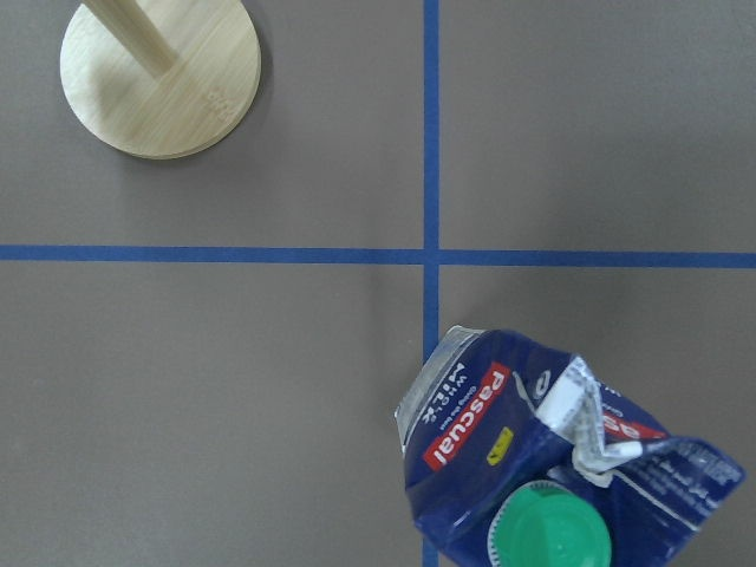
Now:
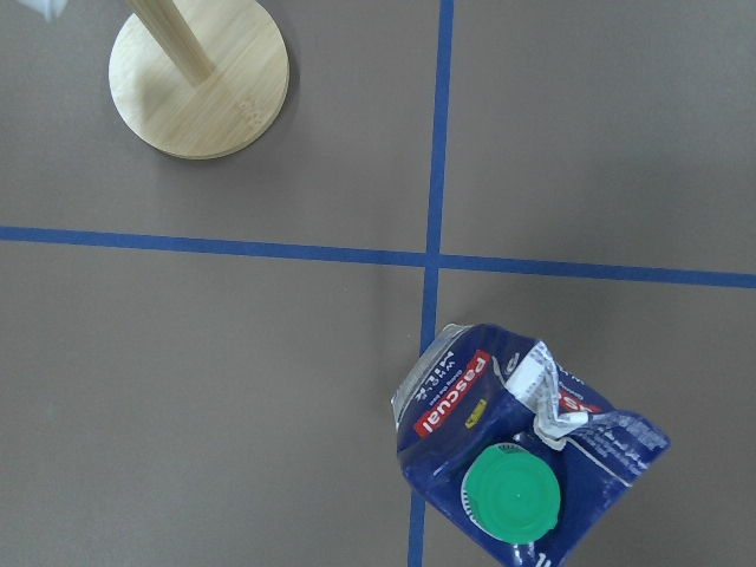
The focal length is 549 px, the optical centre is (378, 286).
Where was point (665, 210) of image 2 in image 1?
[684, 188]
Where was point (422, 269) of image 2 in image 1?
[420, 267]
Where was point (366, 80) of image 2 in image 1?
[347, 62]
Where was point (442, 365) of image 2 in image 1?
[451, 380]
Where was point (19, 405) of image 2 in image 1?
out of view
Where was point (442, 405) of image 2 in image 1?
[455, 430]
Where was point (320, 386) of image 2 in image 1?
[315, 403]
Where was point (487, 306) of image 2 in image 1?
[494, 304]
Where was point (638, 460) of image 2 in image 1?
[706, 497]
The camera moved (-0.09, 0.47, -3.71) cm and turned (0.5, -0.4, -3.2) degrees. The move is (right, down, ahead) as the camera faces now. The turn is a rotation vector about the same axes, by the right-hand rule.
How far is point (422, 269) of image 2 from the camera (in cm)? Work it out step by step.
Same point in image 1: (420, 267)
Lens distortion: small
Corrected for the turn = (420, 267) rotated by (-0.5, 0.4, 3.2) degrees = (425, 274)
Disparity in y = 274 - 269 = 5 px, too small to triangulate
Depth by eye ≈ 38.5 cm
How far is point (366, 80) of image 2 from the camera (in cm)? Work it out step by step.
Same point in image 1: (347, 62)
Lens distortion: small
Corrected for the turn = (347, 62) rotated by (-0.5, 0.4, 3.2) degrees = (363, 66)
Disparity in y = 66 - 80 = -14 px
Pixels from centre = 66 - 286 = -220 px
Depth = (focal length * move down - pixels from centre * move ahead) / disparity = (549 * 0.47 - (-220) * (-3.71)) / (-14) = (258.03 - 816.2) / (-14) = -558.17 / (-14) = 39.9 cm
